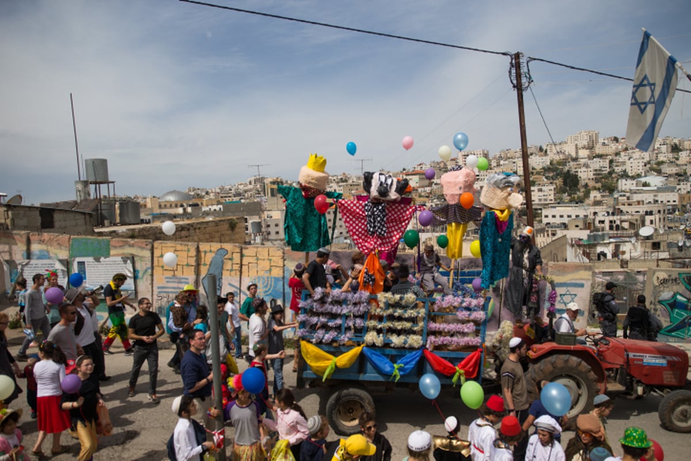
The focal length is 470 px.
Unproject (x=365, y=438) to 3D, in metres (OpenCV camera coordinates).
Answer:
(0.19, 1.95, 4.43)

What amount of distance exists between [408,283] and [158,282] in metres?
6.85

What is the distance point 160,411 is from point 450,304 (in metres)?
4.60

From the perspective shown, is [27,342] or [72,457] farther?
[27,342]

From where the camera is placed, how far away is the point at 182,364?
552 cm

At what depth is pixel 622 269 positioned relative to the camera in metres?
13.0

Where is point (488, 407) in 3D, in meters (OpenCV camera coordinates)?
(1.44, 1.78, 4.78)

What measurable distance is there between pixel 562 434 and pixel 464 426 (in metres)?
1.32

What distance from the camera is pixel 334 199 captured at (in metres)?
8.20

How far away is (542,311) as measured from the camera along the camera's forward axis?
10719 millimetres

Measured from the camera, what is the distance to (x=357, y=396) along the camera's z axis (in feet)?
20.9

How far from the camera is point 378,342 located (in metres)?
6.32

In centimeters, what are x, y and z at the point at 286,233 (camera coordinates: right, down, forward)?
(-107, 5, 857)

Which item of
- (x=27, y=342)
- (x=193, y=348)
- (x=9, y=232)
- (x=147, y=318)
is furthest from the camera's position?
(x=9, y=232)

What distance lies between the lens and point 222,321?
8.33 metres

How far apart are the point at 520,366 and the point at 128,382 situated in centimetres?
650

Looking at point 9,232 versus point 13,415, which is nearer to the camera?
point 13,415

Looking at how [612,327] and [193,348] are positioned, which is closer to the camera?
[193,348]

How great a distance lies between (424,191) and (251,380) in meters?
10.4

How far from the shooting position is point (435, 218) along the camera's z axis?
8.80m

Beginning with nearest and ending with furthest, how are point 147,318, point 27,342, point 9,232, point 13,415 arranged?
point 13,415 → point 147,318 → point 27,342 → point 9,232

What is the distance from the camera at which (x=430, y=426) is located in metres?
6.73

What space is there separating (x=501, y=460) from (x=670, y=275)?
30.8 feet
